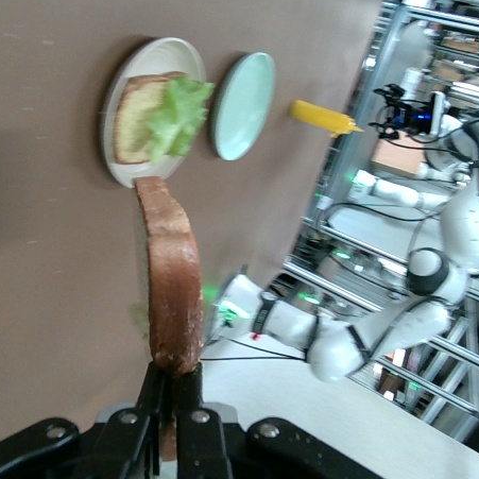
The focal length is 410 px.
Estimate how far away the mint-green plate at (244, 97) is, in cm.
71.5
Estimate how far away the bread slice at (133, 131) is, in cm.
50.5
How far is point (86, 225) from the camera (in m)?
0.54
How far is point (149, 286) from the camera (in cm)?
14.8
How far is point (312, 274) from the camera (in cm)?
187.5
